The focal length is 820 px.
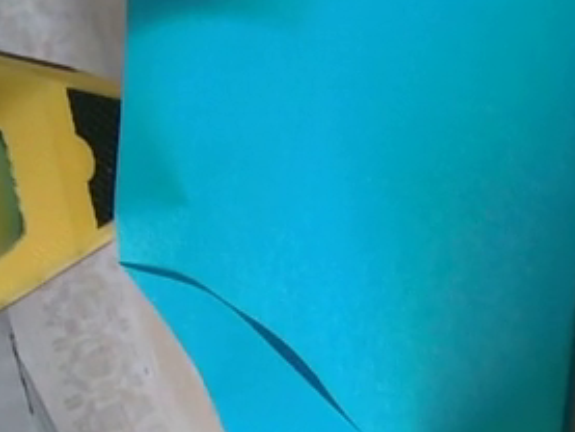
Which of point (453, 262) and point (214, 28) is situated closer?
point (453, 262)

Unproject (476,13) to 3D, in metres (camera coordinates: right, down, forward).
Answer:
(0.016, -0.017, 0.068)

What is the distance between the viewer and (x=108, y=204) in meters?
0.145

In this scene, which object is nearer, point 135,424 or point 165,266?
point 165,266

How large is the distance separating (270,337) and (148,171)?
0.119 feet

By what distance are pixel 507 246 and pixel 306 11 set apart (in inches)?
1.41

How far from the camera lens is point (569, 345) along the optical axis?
0.225 feet

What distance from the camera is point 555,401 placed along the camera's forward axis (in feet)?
0.235

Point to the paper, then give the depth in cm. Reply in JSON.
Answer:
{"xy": [387, 94], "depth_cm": 8.1}

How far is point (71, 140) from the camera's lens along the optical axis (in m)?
0.144

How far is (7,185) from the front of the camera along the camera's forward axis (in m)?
0.098

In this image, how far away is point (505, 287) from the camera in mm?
73

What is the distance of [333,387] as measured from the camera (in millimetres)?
109

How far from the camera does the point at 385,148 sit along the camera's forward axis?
3.30 inches

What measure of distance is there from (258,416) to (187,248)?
0.030m

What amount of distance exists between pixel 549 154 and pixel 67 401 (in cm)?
43.8

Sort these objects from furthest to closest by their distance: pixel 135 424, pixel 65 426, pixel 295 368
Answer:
pixel 65 426
pixel 135 424
pixel 295 368

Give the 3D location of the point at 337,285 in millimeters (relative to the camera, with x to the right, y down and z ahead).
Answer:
(6, 9, 101)
